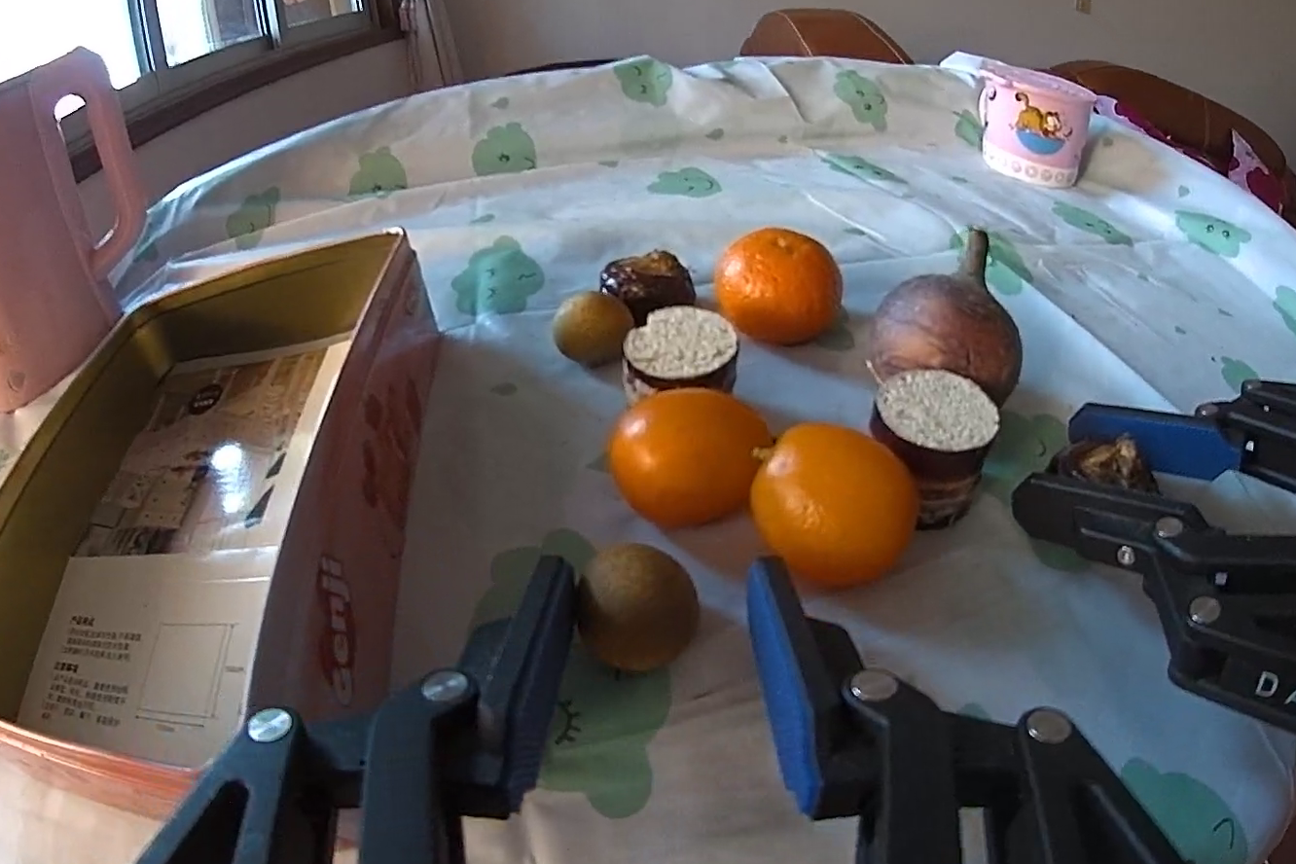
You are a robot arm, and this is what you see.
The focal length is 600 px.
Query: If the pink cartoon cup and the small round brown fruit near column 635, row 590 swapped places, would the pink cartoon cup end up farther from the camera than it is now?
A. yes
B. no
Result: B
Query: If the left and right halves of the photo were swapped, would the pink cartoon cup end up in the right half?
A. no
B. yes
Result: A
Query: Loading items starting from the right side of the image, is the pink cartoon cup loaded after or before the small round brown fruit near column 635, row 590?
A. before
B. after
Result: A
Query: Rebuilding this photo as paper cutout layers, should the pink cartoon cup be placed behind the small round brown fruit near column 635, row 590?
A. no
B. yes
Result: B
